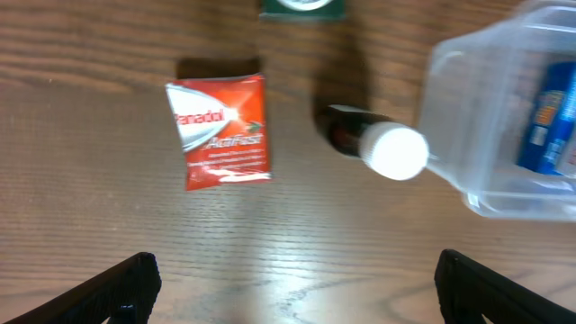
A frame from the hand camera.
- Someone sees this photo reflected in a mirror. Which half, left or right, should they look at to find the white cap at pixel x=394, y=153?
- left
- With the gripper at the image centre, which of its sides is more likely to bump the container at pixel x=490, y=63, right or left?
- right
